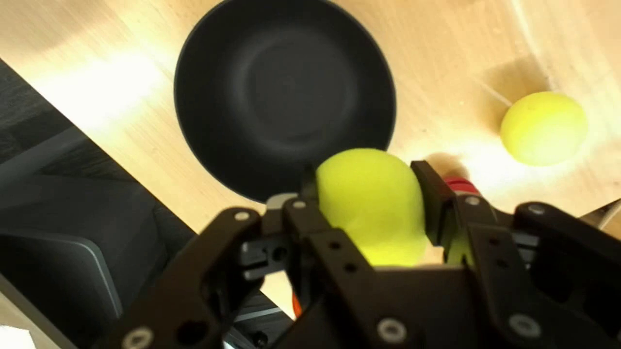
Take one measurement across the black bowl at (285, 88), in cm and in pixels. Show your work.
Physical size ≈ 16.7 cm
Edges: (183, 132), (374, 42)
Apparent size = √((374 − 183)² + (132 − 42)²) = 211 px
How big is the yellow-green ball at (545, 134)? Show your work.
Physical size ≈ 6.0 cm
Edges: (530, 94), (557, 162)
Apparent size = √((557 − 530)² + (162 − 94)²) = 73 px
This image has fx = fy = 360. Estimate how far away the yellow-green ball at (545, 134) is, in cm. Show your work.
Distance = focal length × physical size ÷ apparent size = 360 × 6.0 ÷ 73 = 29.6 cm
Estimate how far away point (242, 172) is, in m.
0.323
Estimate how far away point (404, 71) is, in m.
0.310
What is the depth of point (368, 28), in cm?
29.9
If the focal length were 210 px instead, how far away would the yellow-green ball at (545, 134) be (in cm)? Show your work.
Distance = focal length × physical size ÷ apparent size = 210 × 6.0 ÷ 73 = 17.3 cm
